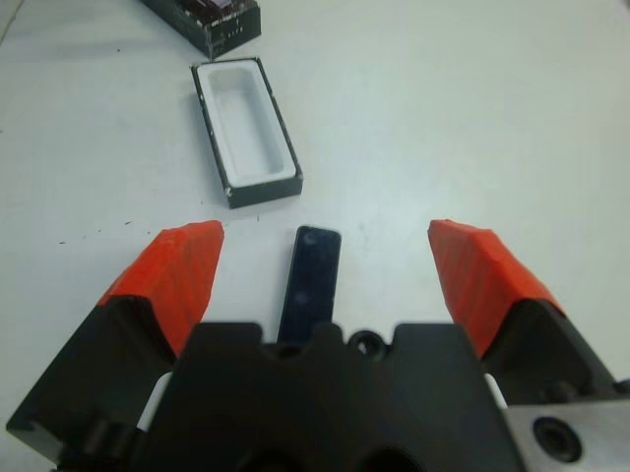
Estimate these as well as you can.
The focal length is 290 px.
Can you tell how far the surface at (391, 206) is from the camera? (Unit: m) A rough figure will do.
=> 0.21 m
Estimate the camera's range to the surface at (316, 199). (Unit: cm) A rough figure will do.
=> 21 cm
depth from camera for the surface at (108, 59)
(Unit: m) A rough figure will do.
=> 0.22 m
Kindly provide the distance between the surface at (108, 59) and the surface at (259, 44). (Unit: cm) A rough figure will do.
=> 12 cm
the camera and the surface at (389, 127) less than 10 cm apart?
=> Nope
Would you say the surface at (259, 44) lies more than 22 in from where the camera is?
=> Nope
